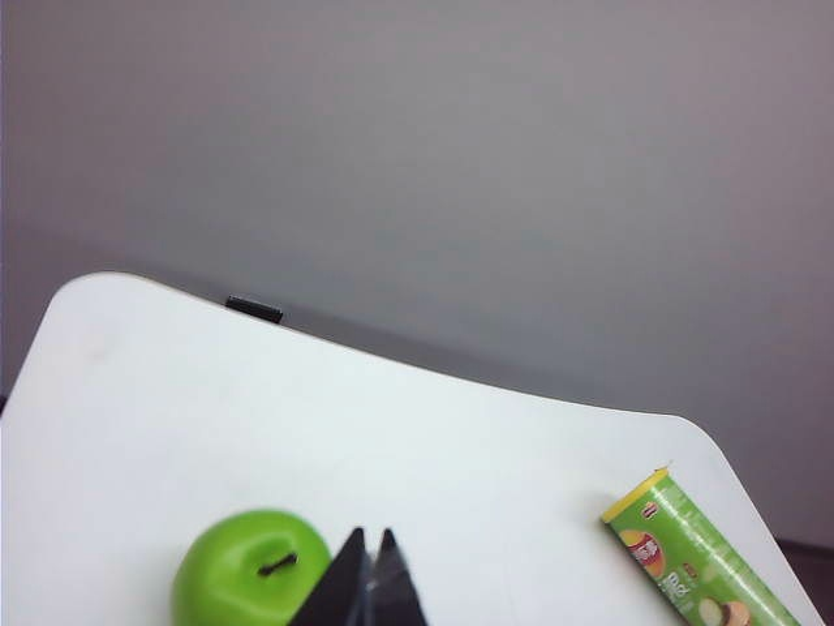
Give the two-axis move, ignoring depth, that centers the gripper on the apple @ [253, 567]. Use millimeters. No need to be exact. That's 77 millimetres to the left and 170 millimetres down.
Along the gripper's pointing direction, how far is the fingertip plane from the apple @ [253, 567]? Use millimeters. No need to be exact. It's 129 millimetres.
